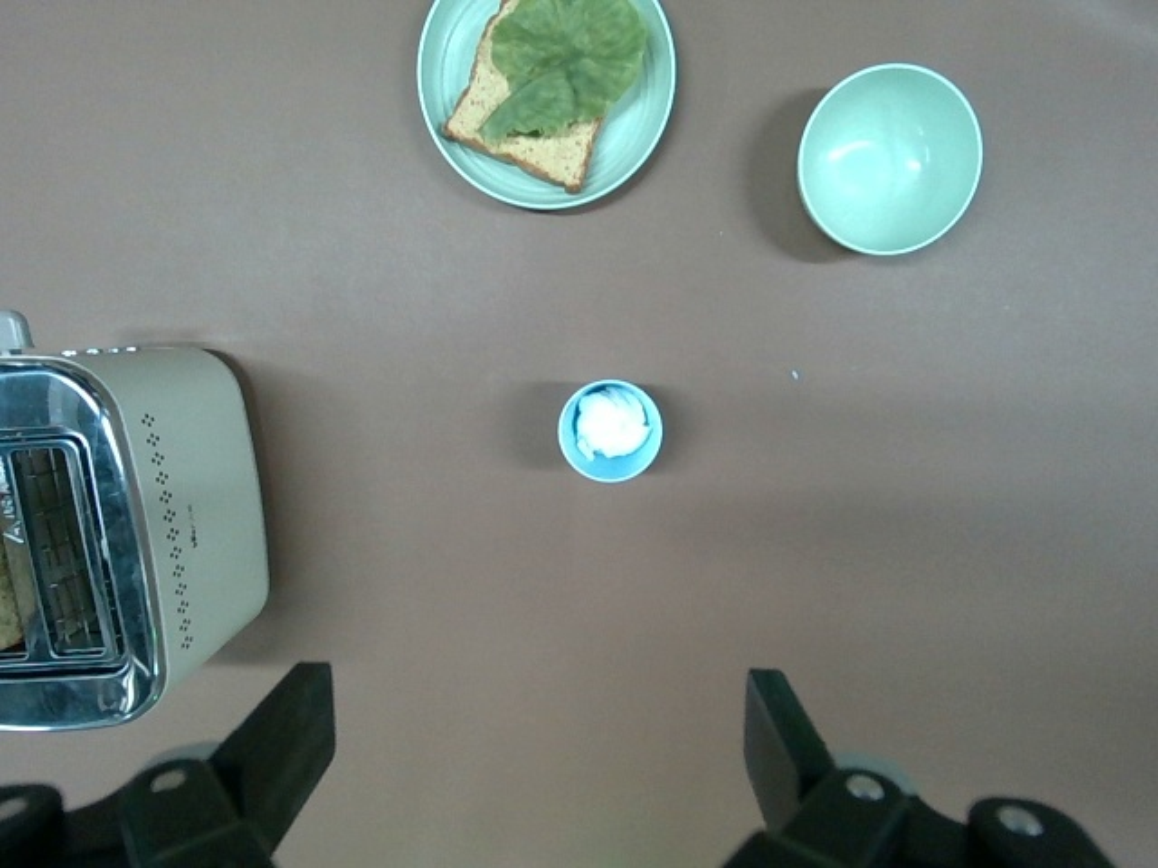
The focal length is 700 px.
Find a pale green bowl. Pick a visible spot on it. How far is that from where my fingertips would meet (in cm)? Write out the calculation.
Where the fingertips would meet: at (540, 706), depth ≈ 16.4 cm
Pale green bowl: at (891, 160), depth ≈ 55.0 cm
Forward = object depth - fingertip depth = 55.0 - 16.4 = 38.6 cm
Right of the fingertips ≈ 25.2 cm
Down from the fingertips ≈ -28.5 cm
Straight-line distance = sqrt(forward^2 + right^2 + down^2) = sqrt(38.6^2 + 25.2^2 + (-28.5)^2) = 54.2 cm
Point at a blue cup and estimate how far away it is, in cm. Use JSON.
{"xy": [612, 431], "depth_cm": 57.9}
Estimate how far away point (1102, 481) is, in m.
0.603
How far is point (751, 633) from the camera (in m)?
0.635
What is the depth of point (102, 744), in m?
0.673
